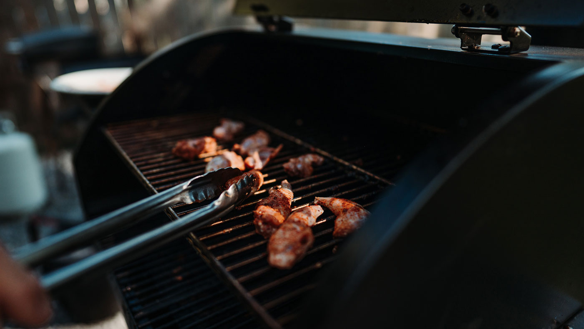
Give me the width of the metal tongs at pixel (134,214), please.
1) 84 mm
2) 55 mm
2
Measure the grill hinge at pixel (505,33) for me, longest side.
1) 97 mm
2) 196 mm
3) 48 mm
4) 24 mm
1
